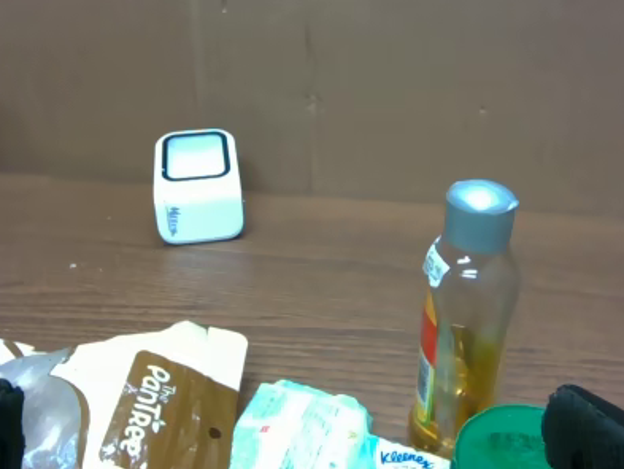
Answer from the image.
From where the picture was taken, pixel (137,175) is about 712 mm away.
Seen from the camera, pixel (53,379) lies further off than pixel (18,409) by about 193 mm.
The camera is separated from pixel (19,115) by 718 mm.
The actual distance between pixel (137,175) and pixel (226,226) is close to 244 mm.
